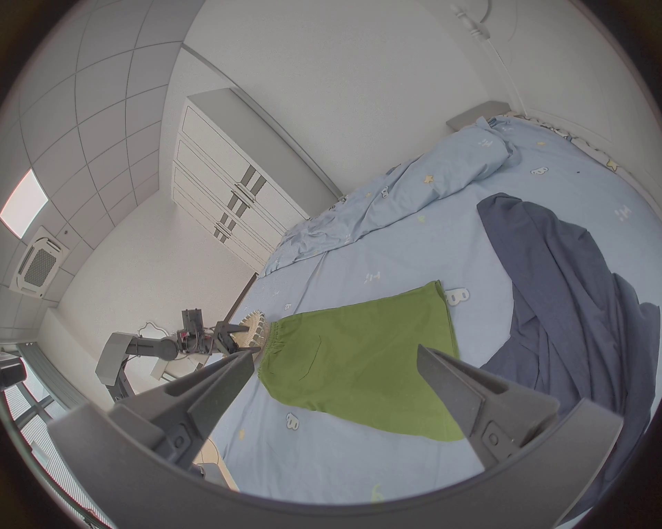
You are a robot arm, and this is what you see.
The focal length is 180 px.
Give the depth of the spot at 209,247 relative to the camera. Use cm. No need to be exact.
It's 318 cm away.

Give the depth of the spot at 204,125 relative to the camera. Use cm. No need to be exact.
It's 102 cm away.

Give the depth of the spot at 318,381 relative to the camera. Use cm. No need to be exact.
It's 32 cm away.

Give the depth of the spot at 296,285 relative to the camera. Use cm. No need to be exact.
It's 80 cm away.

